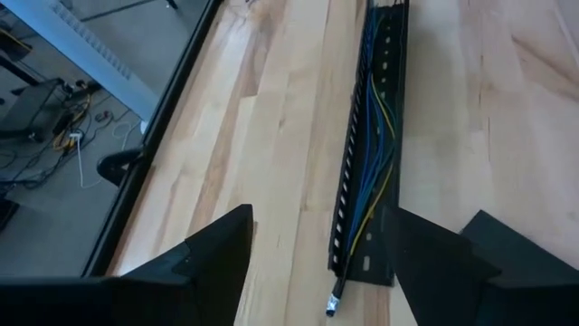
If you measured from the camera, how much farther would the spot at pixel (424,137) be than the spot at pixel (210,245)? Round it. My estimate is 0.25 meters.
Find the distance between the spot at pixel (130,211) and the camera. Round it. 0.40 meters or so.
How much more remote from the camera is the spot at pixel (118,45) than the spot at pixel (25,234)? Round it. Looks like 0.91 meters.
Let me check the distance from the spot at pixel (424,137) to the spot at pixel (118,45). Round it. About 3.14 meters.
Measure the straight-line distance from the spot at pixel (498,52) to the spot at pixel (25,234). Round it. It's about 2.44 meters.
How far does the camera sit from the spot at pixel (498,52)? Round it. Estimated at 0.34 meters.
